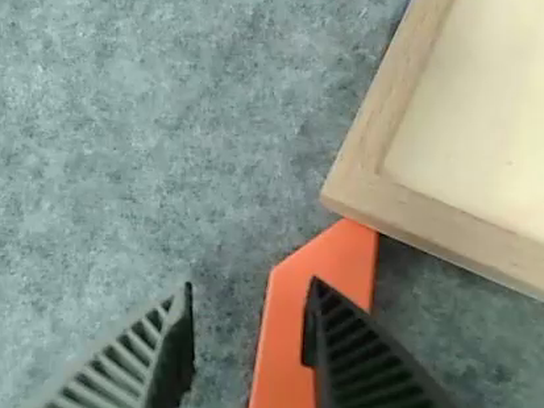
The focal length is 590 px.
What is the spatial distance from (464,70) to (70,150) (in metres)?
0.109

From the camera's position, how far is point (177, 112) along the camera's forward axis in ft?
0.549

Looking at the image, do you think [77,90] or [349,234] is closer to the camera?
[349,234]

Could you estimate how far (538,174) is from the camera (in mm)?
156

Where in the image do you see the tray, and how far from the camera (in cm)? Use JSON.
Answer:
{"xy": [464, 249], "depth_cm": 14.2}

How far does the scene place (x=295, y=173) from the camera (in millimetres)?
161

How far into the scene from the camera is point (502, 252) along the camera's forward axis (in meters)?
0.142

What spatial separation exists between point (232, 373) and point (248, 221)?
4.0 cm

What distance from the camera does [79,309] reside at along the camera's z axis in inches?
6.16

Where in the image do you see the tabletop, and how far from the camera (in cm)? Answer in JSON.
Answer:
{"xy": [29, 115], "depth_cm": 16.9}

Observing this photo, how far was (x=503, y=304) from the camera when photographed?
0.150 metres

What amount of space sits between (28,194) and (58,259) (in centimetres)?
2.1

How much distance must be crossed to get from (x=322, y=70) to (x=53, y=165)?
8.0cm

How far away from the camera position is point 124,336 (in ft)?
0.360

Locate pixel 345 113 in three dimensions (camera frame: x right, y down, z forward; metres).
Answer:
(0.020, -0.025, 0.165)

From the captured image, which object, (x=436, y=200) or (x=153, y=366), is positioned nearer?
(x=153, y=366)

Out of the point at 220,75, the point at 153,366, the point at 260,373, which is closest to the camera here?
the point at 153,366

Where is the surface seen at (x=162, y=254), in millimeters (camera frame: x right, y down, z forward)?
(-29, 14, 158)

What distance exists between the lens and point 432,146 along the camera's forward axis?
157 mm
